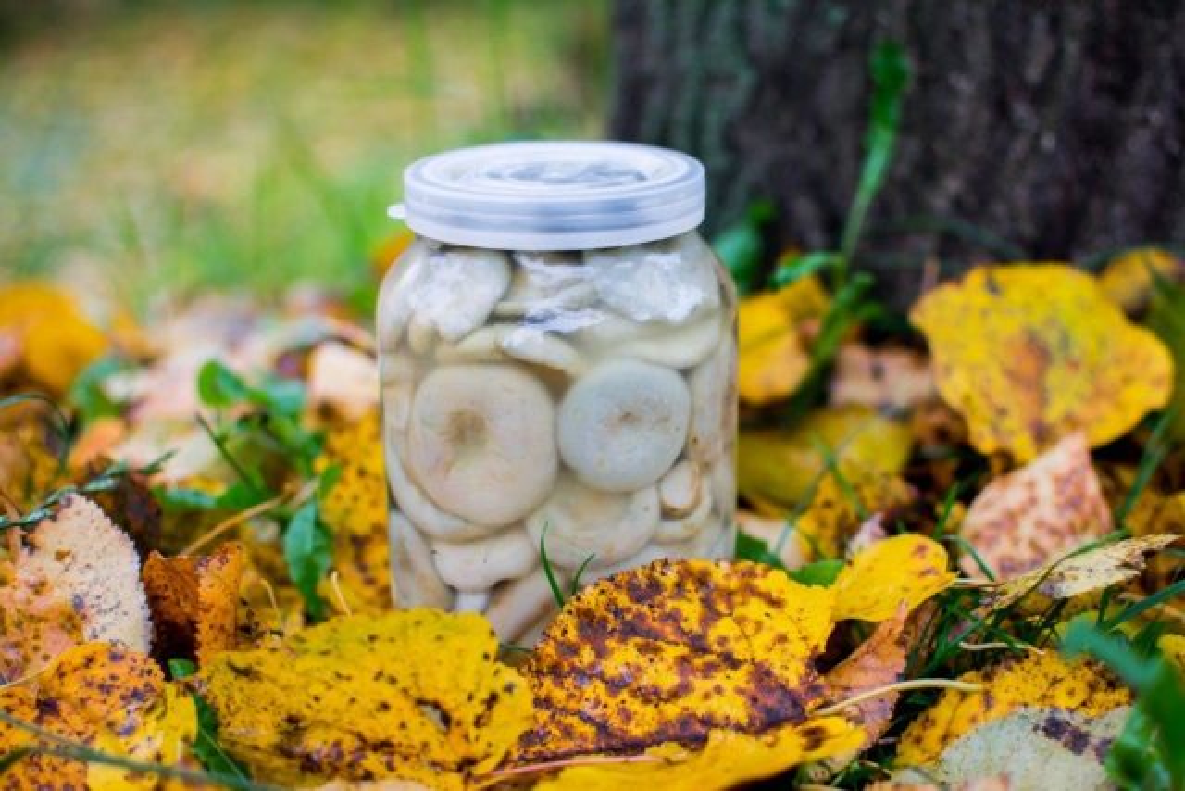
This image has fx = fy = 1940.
length estimate for the glass jar: 149 millimetres
the mushroom cap located at (484,441) grasp width: 46 millimetres
the glass jar real width: 105 millimetres
the plastic lid located at (552,195) size along longest axis: 92 millimetres
camera-to-mushroom cap located at (484,441) distance: 574 millimetres
